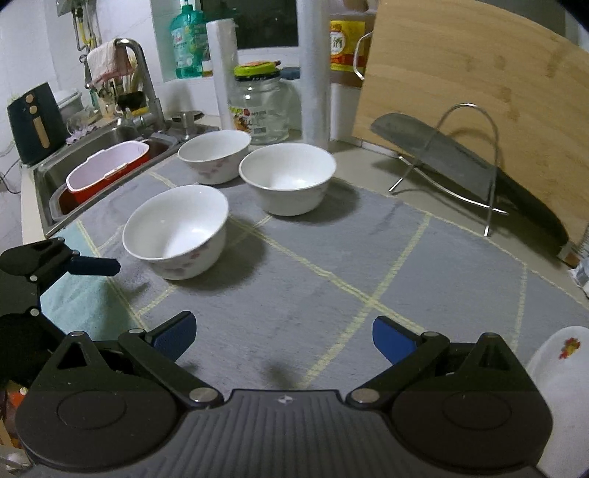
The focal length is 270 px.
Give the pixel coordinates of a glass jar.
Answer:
(263, 110)

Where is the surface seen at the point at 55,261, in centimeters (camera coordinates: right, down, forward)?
(-19.5, 1.0, 17.1)

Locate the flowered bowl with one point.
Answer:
(214, 154)

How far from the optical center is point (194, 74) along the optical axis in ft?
2.04

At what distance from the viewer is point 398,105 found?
29.2 cm

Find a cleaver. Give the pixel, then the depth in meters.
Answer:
(441, 157), 0.278 meters

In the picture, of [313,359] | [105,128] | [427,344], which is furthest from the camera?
[105,128]

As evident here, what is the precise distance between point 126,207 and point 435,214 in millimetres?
429

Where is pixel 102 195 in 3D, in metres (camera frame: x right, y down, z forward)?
(-0.323, -0.096, 0.396)

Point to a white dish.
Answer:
(563,386)

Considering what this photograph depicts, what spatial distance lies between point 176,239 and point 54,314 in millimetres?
181

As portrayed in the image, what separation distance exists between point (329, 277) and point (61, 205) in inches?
22.97

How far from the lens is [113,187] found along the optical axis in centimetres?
40.9

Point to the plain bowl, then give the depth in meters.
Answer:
(287,178), 0.348 meters

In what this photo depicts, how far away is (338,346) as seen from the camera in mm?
203

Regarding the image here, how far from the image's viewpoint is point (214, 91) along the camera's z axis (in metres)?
0.59

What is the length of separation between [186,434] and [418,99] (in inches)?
14.57

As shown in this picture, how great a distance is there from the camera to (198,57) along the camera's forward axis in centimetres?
58.6

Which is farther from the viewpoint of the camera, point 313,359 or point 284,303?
point 284,303

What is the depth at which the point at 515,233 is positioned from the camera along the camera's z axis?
0.911 ft

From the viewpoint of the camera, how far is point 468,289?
0.23 metres

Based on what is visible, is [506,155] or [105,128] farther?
[105,128]

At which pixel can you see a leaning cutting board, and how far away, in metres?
[478, 73], 0.210 metres
